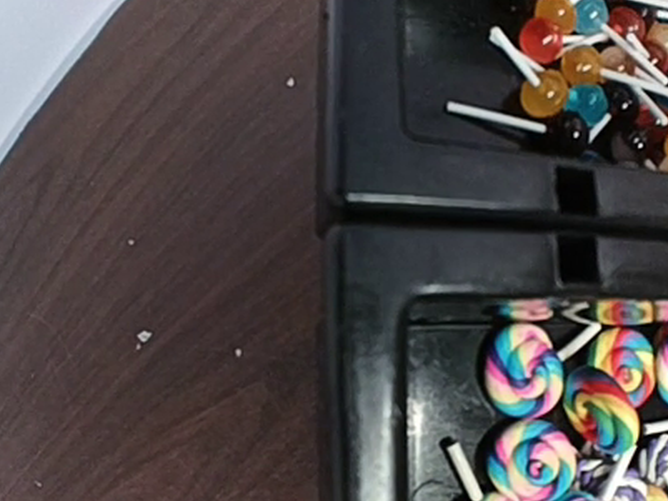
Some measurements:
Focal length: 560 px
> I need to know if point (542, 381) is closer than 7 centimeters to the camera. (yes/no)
No.
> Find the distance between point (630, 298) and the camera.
Roughly 7.5 centimeters.
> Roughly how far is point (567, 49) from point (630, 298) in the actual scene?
Roughly 11.5 centimeters.
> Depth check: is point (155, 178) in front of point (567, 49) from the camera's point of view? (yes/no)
No.
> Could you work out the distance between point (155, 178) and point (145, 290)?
Roughly 5.6 centimeters.
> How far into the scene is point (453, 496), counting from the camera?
Roughly 14.2 centimeters.
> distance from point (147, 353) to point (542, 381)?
Roughly 18.8 centimeters.
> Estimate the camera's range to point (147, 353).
Roughly 25.8 centimeters.
